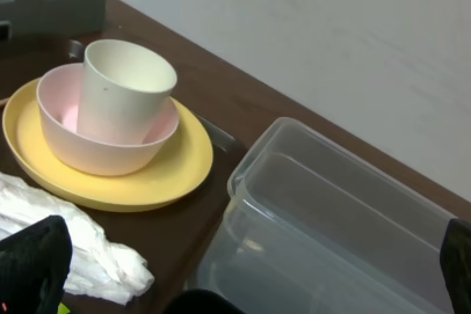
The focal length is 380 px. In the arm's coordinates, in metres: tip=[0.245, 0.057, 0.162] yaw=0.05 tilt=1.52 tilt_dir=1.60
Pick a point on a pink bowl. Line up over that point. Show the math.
Pink bowl: pixel (101, 158)
Where the gripper would land: below the image
Error right in the image ≈ -0.074 m
Error up in the image ≈ 0.174 m
Image right, in the arm's axes = (cos(yaw), sin(yaw)) = (cos(0.05), sin(0.05)) = (0.999, 0.050)
Image up, in the arm's axes = (-sin(yaw), cos(yaw)) = (-0.050, 0.999)
Move = error right × image right + error up × image up = -0.074 × (0.999, 0.050) + 0.174 × (-0.050, 0.999) = (-0.083, 0.170) m
Goal = tip + move = (0.245, 0.057) + (-0.083, 0.170) = (0.162, 0.227) m
Distance to move = √((-0.083)² + 0.170²) = 0.189 m
Lined up before the move (within 0.02 m)? 0.189 ≥ 0.02, so no
